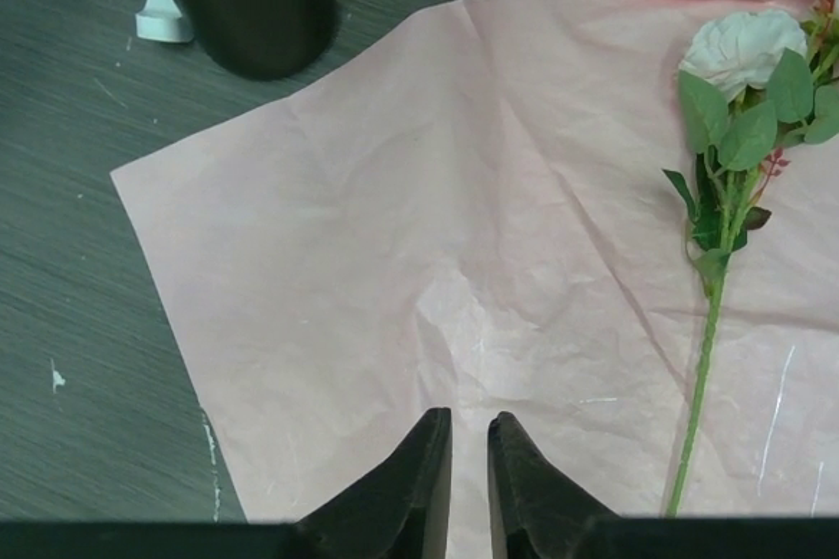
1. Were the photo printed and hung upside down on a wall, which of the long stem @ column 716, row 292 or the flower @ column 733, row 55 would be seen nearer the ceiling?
The long stem.
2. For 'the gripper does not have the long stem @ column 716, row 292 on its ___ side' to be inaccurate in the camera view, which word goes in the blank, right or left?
Right.
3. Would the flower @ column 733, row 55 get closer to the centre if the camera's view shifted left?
No.
